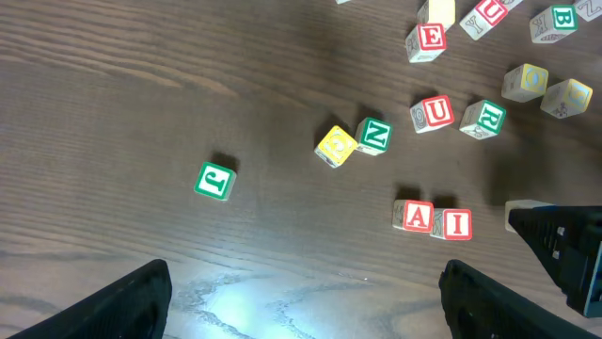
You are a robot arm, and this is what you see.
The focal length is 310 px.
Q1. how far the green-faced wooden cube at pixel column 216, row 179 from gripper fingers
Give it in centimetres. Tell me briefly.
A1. Estimated at 21.3 cm.

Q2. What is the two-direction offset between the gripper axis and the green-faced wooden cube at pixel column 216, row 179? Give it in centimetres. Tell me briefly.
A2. Move the gripper 8.2 cm left and 6.4 cm down.

